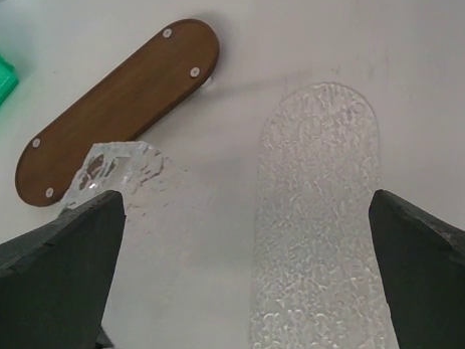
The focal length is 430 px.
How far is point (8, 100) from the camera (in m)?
0.64
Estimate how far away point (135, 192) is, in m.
0.33
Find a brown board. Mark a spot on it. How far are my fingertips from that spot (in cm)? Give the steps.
Where the fingertips would meet: at (247, 198), depth ~ 14.9 cm
Brown board: at (164, 72), depth ~ 49.7 cm
Forward = object depth - fingertip depth = 49.7 - 14.9 = 34.8 cm
Right of the fingertips ~ -9.9 cm
Down from the fingertips ~ -10.4 cm
Distance = sqrt(forward**2 + right**2 + down**2) = sqrt(34.8**2 + (-9.9)**2 + (-10.4)**2) = 37.6 cm
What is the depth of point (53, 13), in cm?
66.7
